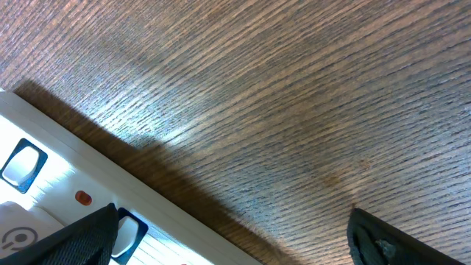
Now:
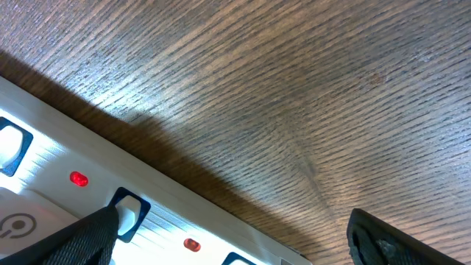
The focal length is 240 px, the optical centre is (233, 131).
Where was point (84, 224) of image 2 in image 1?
on the gripper
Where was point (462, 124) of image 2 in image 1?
[411, 223]
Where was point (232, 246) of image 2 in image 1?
out of view
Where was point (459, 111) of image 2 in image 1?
[406, 211]
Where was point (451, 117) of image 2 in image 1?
[400, 216]
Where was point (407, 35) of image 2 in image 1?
[351, 146]
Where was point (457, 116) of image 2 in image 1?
[405, 216]
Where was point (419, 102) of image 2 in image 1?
[369, 201]
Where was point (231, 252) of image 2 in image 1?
out of view
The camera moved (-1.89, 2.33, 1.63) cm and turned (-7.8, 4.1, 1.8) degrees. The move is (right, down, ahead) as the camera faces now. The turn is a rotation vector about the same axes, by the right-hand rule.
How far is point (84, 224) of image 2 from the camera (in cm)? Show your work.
In image 1: it moves with the camera, so can't triangulate
Depth ≈ 7.5 cm
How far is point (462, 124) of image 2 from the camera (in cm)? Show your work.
In image 1: (411, 223)
Lens distortion: small
With the camera's turn undone = (411, 223) rotated by (7.8, -4.1, -1.8) degrees = (382, 179)
Shift in x = 382 - 462 = -80 px
Pixels from centre = 382 - 233 = 149 px
Depth = (focal length · move right - pixels from centre · move ahead) / shift = (240 · (-1.89) - 149 · 1.63) / (-80) = (-453.6 - 242.87) / (-80) = -696.47 / (-80) = 8.7 cm
